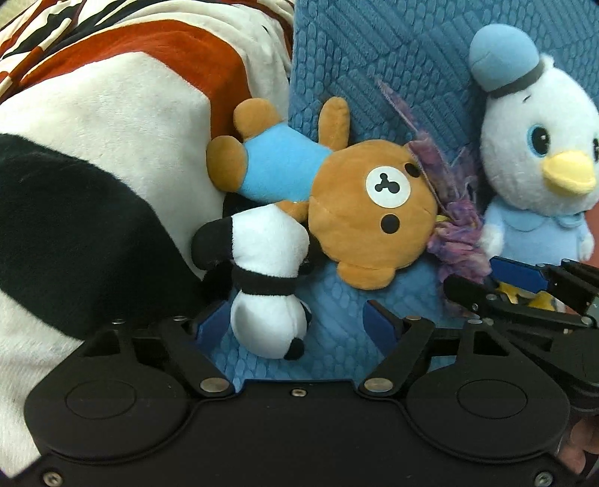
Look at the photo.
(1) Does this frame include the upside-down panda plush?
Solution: yes
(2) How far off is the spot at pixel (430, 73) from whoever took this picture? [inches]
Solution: about 8.0 inches
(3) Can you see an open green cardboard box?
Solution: no
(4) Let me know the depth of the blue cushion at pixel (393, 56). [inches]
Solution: about 7.9 inches
